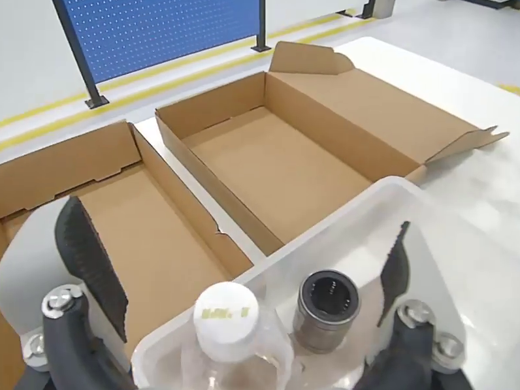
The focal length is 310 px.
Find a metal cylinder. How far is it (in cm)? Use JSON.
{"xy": [328, 297], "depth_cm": 27.9}
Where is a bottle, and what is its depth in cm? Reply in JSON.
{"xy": [238, 350], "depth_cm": 13.0}
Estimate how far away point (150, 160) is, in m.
0.427
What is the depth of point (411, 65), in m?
0.719
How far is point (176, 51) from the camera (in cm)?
241.5
